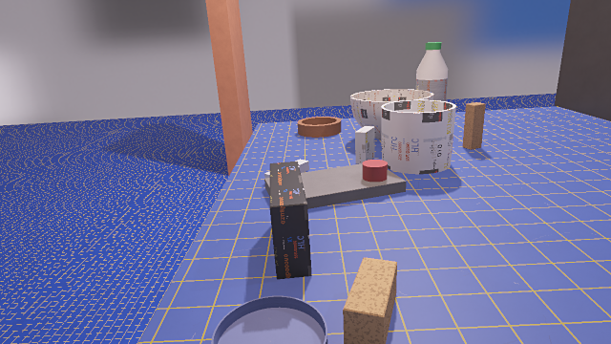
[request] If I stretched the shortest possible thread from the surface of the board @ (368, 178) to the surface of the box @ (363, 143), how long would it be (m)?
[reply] 0.032
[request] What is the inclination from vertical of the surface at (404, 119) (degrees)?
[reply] 0
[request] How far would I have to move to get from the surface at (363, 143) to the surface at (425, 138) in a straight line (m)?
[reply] 0.099
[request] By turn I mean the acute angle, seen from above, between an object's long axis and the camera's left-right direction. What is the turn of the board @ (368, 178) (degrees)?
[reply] 16
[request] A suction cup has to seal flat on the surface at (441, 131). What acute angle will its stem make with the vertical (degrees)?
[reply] 89
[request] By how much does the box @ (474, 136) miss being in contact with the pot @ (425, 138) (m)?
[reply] 0.065
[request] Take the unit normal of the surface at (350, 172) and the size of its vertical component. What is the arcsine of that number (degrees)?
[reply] 90
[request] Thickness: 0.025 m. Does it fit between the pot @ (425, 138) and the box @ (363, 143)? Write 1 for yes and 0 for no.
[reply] 0
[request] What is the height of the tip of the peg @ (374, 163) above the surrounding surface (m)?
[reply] 0.020
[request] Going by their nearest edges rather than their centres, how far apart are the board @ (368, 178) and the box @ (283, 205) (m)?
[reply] 0.017
